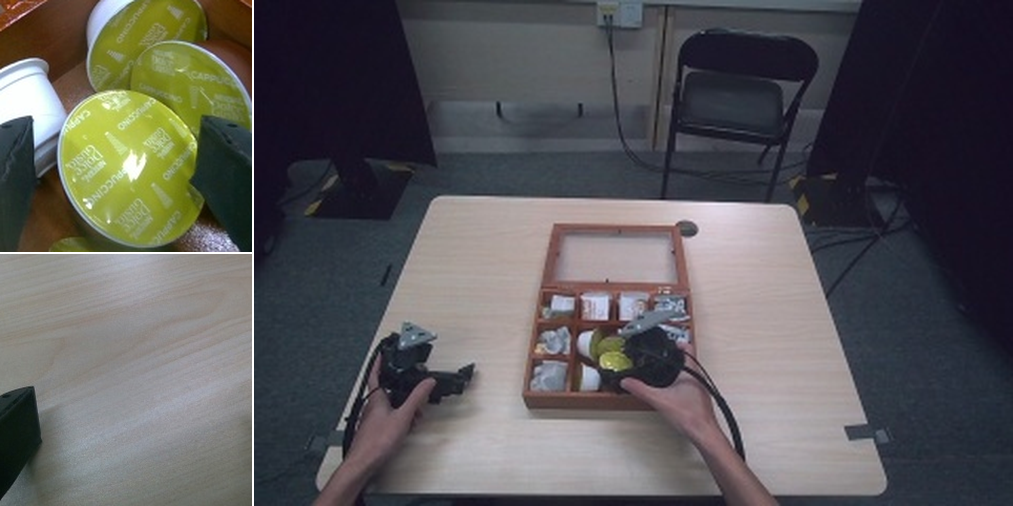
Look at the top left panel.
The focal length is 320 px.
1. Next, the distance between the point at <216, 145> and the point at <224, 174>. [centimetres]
about 0.7cm
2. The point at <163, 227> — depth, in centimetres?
about 10.1cm
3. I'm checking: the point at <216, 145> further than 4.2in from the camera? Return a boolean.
false
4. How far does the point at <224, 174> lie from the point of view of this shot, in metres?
about 0.080m
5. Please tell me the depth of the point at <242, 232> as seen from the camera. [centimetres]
about 7.4cm
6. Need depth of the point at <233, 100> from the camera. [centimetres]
about 10.6cm
